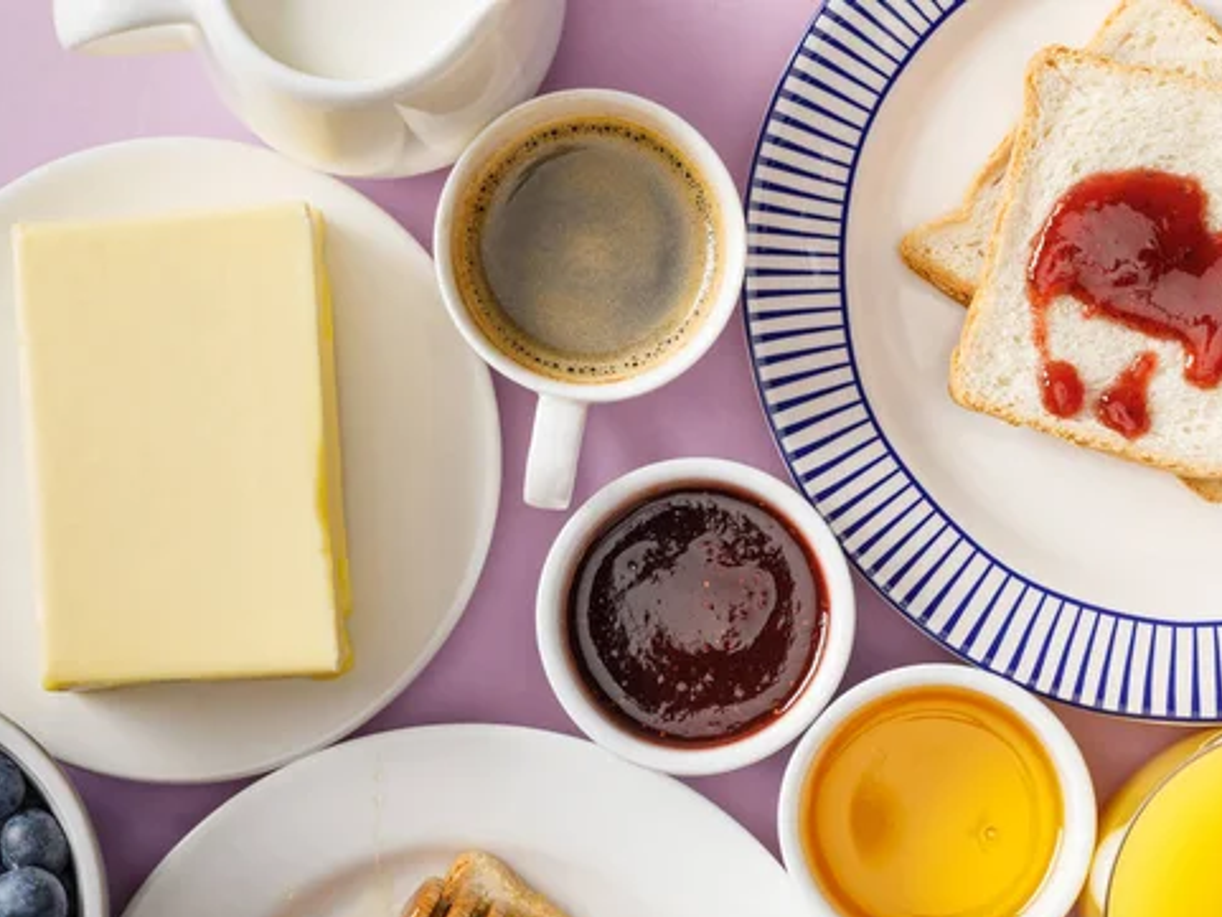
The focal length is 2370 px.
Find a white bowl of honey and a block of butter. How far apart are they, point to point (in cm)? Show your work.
White bowl of honey: pixel (938, 821), depth ≈ 62.8 cm
Block of butter: pixel (184, 448), depth ≈ 60.9 cm
Offset in the image plane ≈ 21.9 cm
Depth offset = 62.8 - 60.9 = 1.9 cm
Straight-line distance = √(offset in the image plane² + depth offset²) = √(21.9² + 1.9²) = 22.0 cm
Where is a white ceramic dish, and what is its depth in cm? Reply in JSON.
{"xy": [613, 511], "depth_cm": 61.3}
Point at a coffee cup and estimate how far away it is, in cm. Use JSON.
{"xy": [588, 257], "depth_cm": 62.6}
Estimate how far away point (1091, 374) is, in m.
0.622
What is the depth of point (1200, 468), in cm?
62.1
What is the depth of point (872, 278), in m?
0.629
